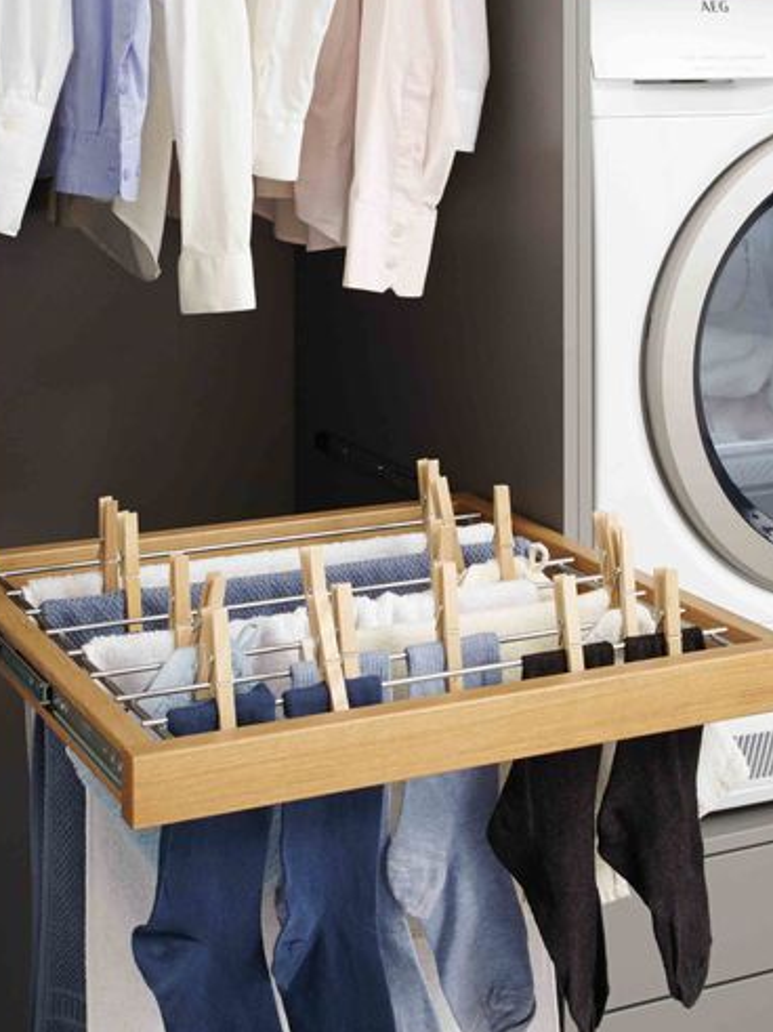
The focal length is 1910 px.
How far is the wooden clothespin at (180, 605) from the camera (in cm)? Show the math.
Endpoints: (181, 553), (181, 646)
Real size ~ 7.9 cm
Size in pixels = 646 - 553 = 93 px
Depth = focal length * real size / size in pixels = 1910 * 7.9 / 93 = 162.2 cm
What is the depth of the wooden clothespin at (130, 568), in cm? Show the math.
Endpoints: (126, 510), (130, 629)
Real size ~ 10.5 cm
Size in pixels = sqrt((130 - 126)**2 + (629 - 510)**2) = 119 px
Depth = focal length * real size / size in pixels = 1910 * 10.5 / 119 = 168.5 cm
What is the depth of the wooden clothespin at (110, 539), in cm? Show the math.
Endpoints: (110, 497), (110, 593)
Real size ~ 8.8 cm
Size in pixels = 593 - 497 = 96 px
Depth = focal length * real size / size in pixels = 1910 * 8.8 / 96 = 175.1 cm
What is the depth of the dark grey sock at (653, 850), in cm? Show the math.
Endpoints: (670, 732), (684, 1008)
Real size ~ 22.9 cm
Size in pixels = sqrt((684 - 670)**2 + (1008 - 732)**2) = 276 px
Depth = focal length * real size / size in pixels = 1910 * 22.9 / 276 = 158.5 cm
